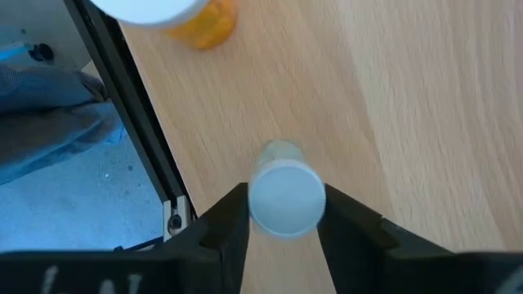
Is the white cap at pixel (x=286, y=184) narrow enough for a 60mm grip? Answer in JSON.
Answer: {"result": true}
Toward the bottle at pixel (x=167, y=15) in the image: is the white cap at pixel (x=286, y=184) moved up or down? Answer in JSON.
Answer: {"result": "up"}
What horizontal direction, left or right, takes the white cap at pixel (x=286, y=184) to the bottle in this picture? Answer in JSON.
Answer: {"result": "left"}
